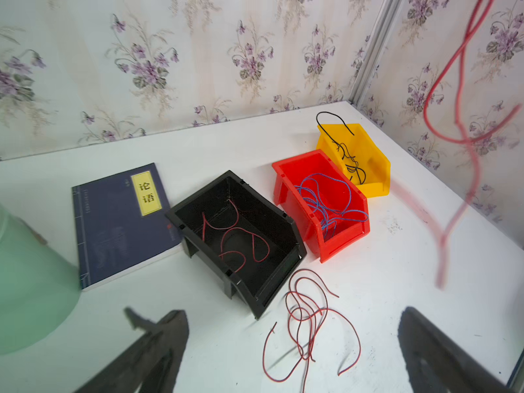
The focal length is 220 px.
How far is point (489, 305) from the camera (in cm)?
40.6
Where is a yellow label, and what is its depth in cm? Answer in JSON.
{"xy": [150, 205], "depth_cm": 37.9}
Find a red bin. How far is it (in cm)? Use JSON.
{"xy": [294, 168], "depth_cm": 43.8}
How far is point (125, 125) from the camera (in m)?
0.490
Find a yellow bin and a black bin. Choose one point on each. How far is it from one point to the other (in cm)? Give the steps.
Yellow bin: at (379, 182), depth ≈ 50.0 cm
Black bin: at (257, 209), depth ≈ 36.6 cm
Gap in the image plane ≈ 26.0 cm
Depth gap = 50.0 − 36.6 = 13.4 cm
Total distance = √(gap in the image plane² + depth gap²) = √(26.0² + 13.4²) = 29.2 cm
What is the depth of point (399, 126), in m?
0.770
